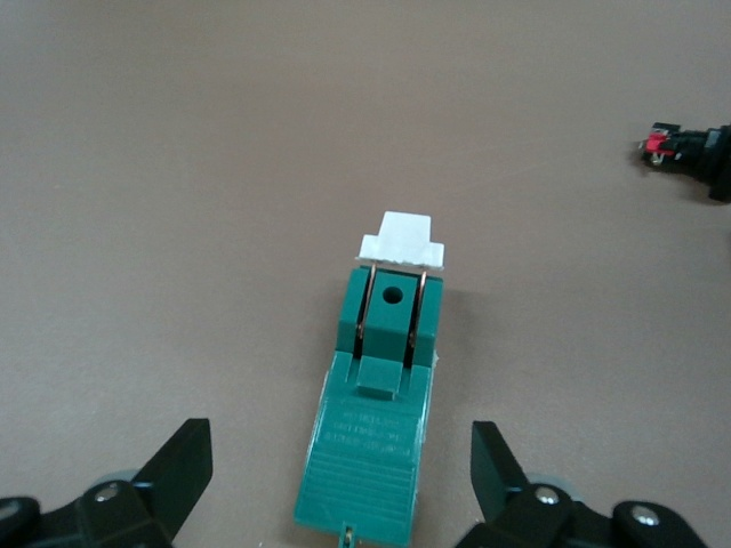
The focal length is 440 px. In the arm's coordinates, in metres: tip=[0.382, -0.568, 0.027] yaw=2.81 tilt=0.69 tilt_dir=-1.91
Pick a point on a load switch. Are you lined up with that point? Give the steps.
Load switch: pixel (376, 394)
Where the gripper would land if lowered straight down: (342, 450)
Offset right in the picture ≈ 0.014 m
Offset up in the picture ≈ 0.022 m
Picture right, in the arm's axes = (cos(yaw), sin(yaw)) = (cos(2.81), sin(2.81)) = (-0.946, 0.326)
Picture up, in the arm's axes = (-sin(yaw), cos(yaw)) = (-0.326, -0.946)
Move = offset right × picture right + offset up × picture up = 0.014 × (-0.946, 0.326) + 0.022 × (-0.326, -0.946) = (-0.020, -0.016) m
Goal = tip + move = (0.382, -0.568) + (-0.020, -0.016) = (0.362, -0.584) m
Length of the move = √((-0.020)² + (-0.016)²) = 0.026 m
Lined up (within 0.02 m)? 0.026 ≥ 0.02, so no
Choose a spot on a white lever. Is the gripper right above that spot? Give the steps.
White lever: pixel (402, 242)
Where the gripper would land if lowered straight down: (342, 450)
Offset right in the picture ≈ 0.027 m
Offset up in the picture ≈ 0.087 m
Picture right, in the arm's axes = (cos(yaw), sin(yaw)) = (cos(2.81), sin(2.81)) = (-0.946, 0.326)
Picture up, in the arm's axes = (-sin(yaw), cos(yaw)) = (-0.326, -0.946)
Move = offset right × picture right + offset up × picture up = 0.027 × (-0.946, 0.326) + 0.087 × (-0.326, -0.946) = (-0.054, -0.073) m
Goal = tip + move = (0.382, -0.568) + (-0.054, -0.073) = (0.328, -0.641) m
Length of the move = √((-0.054)² + (-0.073)²) = 0.091 m
Lined up (within 0.02 m)? 0.091 ≥ 0.02, so no
